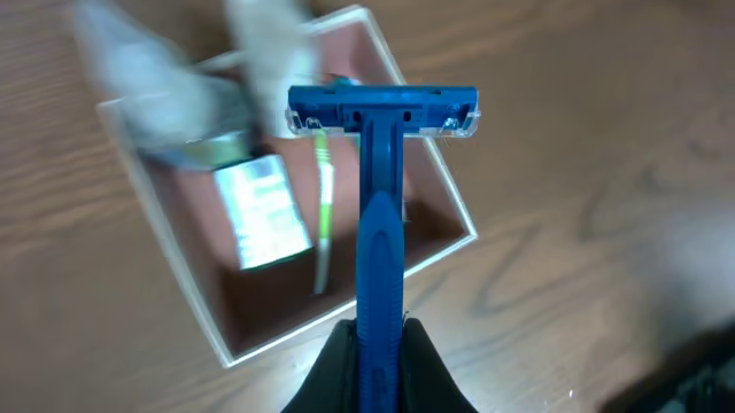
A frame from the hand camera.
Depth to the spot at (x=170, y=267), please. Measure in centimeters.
Around 32.5 cm
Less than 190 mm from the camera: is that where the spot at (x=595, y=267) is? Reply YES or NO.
NO
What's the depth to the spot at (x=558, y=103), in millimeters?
Around 396 mm
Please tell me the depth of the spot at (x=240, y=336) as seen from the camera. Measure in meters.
Around 0.290 m
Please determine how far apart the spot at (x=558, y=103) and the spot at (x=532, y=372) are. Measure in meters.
Around 0.279 m
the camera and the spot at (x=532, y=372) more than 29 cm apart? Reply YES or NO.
YES
